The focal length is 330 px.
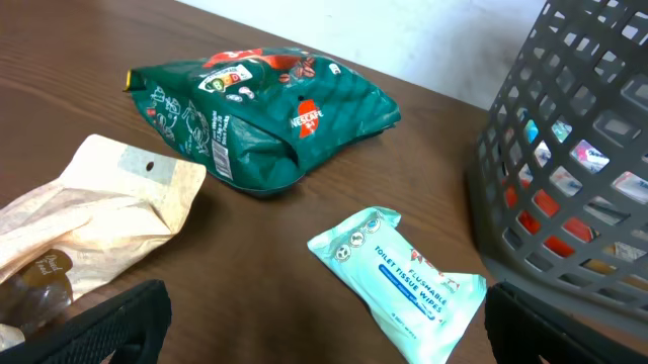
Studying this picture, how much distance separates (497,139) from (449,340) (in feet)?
0.712

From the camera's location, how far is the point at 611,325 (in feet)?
0.971

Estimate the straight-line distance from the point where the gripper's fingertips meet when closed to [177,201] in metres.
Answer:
0.148

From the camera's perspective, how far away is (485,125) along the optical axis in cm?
38.7

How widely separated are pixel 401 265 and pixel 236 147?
0.495 ft

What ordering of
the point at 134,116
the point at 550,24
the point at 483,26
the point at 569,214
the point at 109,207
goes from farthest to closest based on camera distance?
the point at 483,26 > the point at 134,116 > the point at 550,24 > the point at 569,214 > the point at 109,207

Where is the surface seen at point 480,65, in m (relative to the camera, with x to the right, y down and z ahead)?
(0.261, -0.199, 0.553)

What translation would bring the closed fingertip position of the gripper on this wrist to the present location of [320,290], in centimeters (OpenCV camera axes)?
(-0.4, 4.9, 15.7)

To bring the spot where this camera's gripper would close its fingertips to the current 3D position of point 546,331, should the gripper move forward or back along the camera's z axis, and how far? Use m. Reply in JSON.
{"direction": "back", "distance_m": 0.027}

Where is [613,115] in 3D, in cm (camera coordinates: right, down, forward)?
(17.5, -4.1, 19.9)

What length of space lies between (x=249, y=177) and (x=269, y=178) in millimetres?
16

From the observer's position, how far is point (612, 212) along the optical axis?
21.0 centimetres

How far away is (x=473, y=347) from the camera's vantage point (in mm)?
255

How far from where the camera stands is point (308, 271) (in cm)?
26.2

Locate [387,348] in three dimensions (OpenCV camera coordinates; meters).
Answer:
(0.043, 0.118, 0.233)

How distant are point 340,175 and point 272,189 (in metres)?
0.108

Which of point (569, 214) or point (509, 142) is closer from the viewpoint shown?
point (569, 214)

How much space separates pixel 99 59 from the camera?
399mm

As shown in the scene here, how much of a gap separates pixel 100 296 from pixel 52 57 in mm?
326

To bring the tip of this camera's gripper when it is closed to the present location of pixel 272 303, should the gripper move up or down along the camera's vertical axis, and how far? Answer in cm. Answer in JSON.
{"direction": "down", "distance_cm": 5.3}

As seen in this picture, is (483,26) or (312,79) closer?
(312,79)

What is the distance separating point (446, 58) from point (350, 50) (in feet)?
0.540

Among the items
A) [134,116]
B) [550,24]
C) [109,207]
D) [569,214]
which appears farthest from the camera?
[134,116]

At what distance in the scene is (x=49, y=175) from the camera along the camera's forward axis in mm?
264

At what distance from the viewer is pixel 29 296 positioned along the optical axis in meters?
0.180

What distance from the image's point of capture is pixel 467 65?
559mm

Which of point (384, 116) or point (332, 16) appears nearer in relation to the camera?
point (384, 116)
